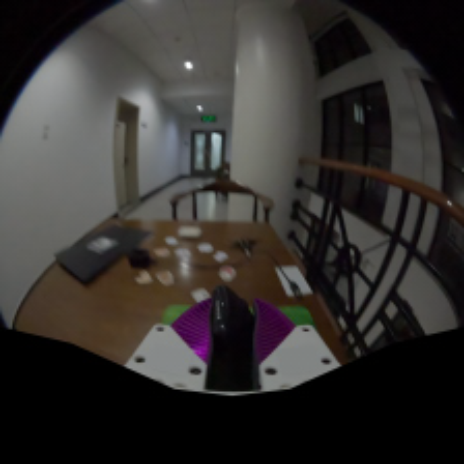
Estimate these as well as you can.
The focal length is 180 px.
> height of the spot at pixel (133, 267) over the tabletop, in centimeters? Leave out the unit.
0.0
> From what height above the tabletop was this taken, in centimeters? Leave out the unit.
25.3
